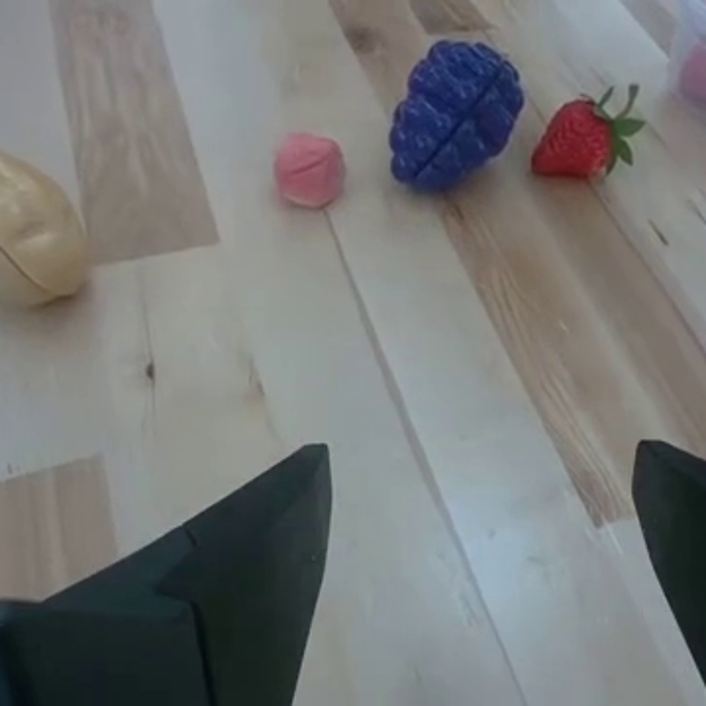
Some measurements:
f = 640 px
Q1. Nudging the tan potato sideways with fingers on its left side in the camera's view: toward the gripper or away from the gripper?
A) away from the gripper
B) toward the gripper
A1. B) toward the gripper

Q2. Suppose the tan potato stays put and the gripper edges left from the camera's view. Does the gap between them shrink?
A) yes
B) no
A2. A) yes

